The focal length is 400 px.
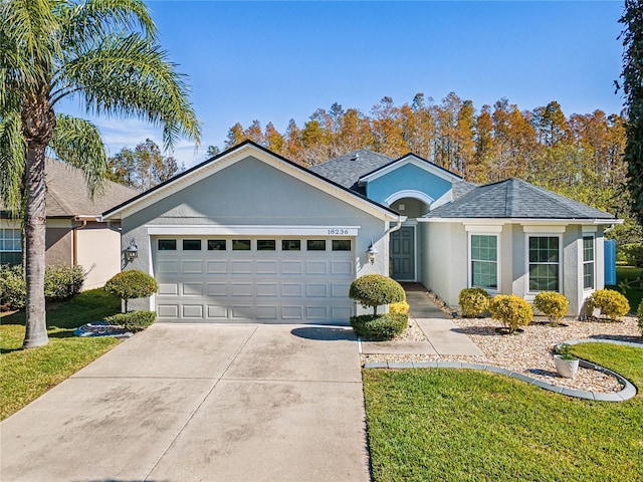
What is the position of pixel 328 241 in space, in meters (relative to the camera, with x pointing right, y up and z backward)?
(0.19, -0.01, -11.41)

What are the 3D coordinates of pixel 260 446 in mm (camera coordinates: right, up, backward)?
(-817, -2762, -5344)

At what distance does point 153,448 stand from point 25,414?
2612 millimetres

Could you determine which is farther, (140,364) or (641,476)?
(140,364)

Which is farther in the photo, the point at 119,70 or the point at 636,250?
the point at 636,250

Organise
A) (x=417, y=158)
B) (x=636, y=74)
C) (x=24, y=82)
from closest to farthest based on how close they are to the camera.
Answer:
(x=636, y=74) → (x=24, y=82) → (x=417, y=158)

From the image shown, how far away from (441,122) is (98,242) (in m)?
38.2

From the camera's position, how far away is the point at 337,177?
18.9 metres

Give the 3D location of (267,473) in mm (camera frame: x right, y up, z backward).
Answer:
(-644, -2786, -4762)

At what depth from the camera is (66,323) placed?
39.4 feet

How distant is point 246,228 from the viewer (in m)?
11.2

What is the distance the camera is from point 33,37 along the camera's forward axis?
25.9 feet

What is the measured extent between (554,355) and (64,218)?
1646 cm

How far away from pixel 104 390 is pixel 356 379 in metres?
4.57

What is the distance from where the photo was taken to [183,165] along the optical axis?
5697 centimetres

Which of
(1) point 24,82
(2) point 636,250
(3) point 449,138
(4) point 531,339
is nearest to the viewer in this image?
(1) point 24,82

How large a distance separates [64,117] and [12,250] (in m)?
7.52

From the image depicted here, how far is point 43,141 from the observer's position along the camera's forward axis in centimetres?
938

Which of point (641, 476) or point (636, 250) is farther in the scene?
point (636, 250)

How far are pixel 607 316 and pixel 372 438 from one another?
10.6 metres

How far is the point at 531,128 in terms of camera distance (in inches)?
1724

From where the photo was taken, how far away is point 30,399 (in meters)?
6.77

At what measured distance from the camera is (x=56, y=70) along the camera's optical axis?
30.0 feet
